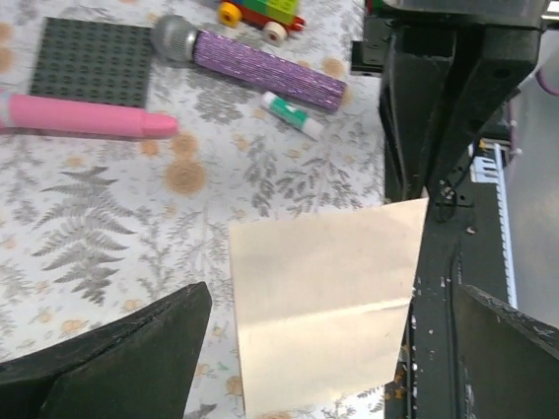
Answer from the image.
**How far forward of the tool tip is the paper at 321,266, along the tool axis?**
~36 millimeters

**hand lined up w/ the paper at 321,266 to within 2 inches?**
Yes

